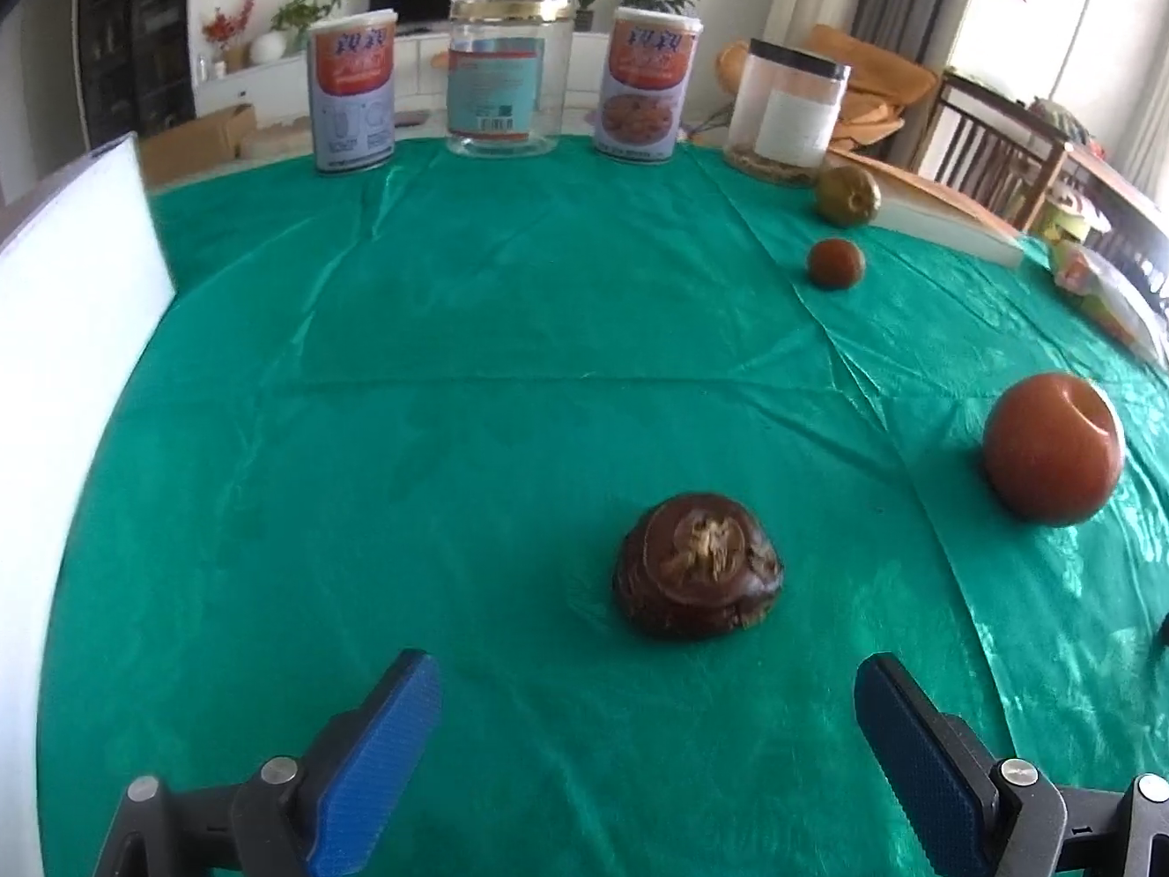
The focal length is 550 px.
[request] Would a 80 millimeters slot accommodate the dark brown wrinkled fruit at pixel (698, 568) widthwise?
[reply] yes
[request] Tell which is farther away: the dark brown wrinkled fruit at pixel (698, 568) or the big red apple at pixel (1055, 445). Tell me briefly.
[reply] The big red apple is the farther one.
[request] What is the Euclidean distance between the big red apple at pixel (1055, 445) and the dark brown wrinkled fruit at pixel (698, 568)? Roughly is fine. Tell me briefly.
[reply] Best guess: 153 millimeters.
